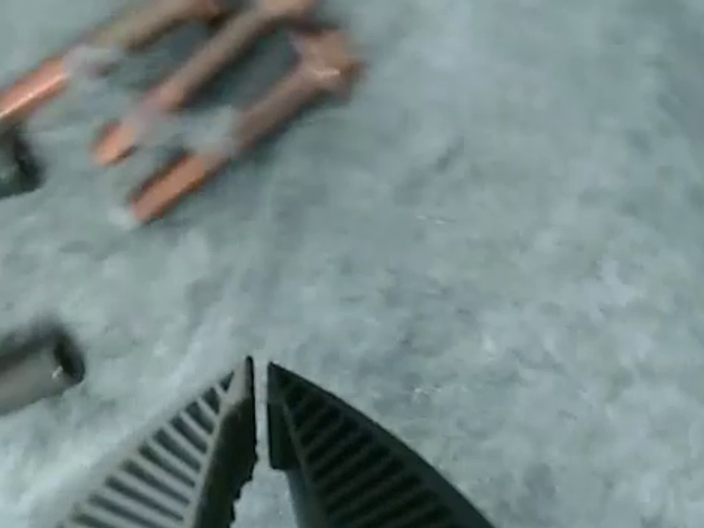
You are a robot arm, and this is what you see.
**depth of the point at (248, 114)
(Unit: meters) Round it. Return JSON.**
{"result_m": 0.18}

**The point at (455, 377) is how far from the camera (meters)? Round it. Return JSON.**
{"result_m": 0.18}

**What is the depth value of the point at (30, 255) (meters)? Round it. Return JSON.**
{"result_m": 0.19}

**Range to the point at (679, 123) (meters)? Round it. Return JSON.**
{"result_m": 0.18}

